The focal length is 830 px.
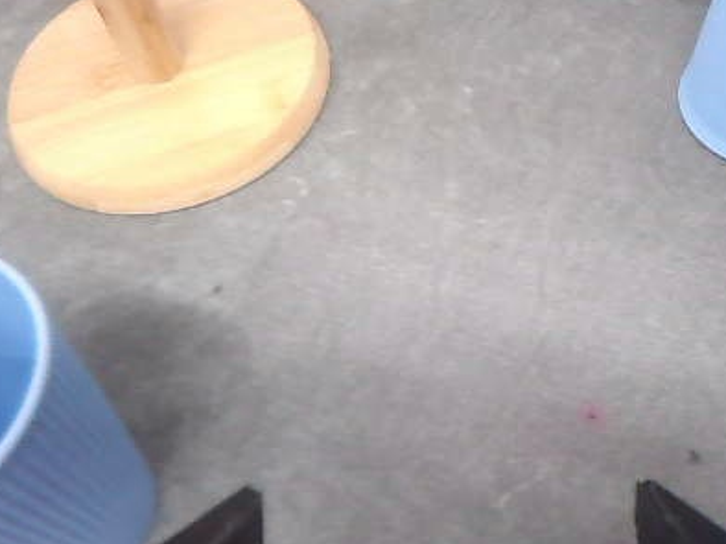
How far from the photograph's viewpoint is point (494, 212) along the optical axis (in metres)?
0.344

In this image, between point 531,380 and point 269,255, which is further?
point 269,255

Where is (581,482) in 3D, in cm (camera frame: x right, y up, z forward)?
(7.5, -7.2, 27.7)

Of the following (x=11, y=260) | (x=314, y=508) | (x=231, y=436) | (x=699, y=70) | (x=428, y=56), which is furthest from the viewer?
(x=428, y=56)

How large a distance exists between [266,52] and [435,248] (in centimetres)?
13.0

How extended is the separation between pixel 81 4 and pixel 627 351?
0.314 m

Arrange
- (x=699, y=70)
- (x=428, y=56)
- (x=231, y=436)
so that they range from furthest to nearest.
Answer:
(x=428, y=56) → (x=699, y=70) → (x=231, y=436)

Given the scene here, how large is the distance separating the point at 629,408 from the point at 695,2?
21.5cm

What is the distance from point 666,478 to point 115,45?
31.3 cm

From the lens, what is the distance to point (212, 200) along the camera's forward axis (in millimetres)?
371

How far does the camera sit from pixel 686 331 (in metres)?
0.301

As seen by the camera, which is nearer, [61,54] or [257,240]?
[257,240]

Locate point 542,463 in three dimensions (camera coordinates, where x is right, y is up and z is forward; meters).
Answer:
(0.062, -0.067, 0.283)

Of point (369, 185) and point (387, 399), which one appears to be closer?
point (387, 399)

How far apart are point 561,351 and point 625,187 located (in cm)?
8.2

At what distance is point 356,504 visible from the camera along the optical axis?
0.286m

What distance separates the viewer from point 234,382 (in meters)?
0.320

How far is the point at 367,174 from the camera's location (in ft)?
1.202

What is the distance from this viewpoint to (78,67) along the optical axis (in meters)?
0.409

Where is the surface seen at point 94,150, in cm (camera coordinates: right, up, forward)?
(-11.5, 5.2, 38.0)

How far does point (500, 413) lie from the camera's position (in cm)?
29.5

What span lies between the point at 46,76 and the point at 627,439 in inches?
12.13

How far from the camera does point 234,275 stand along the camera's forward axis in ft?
1.142
